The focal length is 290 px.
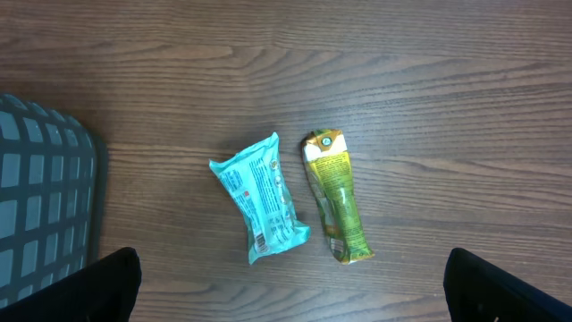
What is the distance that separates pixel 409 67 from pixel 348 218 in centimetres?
19.7

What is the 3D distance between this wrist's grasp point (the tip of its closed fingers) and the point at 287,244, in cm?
23.0

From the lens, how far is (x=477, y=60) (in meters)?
0.341

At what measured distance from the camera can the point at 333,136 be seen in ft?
0.949

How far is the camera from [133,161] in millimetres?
347

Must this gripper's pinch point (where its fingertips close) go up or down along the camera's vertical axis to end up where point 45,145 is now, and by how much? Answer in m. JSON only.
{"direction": "up", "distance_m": 0.047}

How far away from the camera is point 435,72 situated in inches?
13.46

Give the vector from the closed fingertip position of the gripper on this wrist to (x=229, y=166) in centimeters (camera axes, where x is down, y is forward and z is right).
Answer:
(-2.9, 21.6, -6.1)

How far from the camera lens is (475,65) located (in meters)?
0.341

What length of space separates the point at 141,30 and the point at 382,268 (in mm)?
405

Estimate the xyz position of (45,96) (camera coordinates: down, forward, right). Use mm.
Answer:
(-80, 349, -294)

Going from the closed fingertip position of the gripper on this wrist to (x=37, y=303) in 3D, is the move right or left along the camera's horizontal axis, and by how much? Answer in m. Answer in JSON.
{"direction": "left", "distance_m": 0.052}

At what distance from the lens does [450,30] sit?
0.342 meters

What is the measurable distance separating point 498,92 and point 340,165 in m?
0.223

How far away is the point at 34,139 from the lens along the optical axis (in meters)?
0.222

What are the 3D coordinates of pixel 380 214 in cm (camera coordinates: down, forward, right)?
(6.2, 34.3, 10.9)

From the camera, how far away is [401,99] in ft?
1.123

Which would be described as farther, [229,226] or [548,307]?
[229,226]

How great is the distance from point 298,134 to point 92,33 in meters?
0.279

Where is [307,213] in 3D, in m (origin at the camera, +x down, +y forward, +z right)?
(0.061, 0.344, 0.024)

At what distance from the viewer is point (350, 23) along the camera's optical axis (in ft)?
1.127

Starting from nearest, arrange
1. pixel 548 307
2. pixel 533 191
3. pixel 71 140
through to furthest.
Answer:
pixel 548 307
pixel 71 140
pixel 533 191

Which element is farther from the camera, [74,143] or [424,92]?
[424,92]

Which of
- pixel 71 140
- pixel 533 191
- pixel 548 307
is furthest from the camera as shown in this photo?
pixel 533 191

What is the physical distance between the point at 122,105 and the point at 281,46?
204 mm

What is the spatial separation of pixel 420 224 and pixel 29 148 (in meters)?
0.383

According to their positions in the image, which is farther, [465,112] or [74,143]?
[465,112]
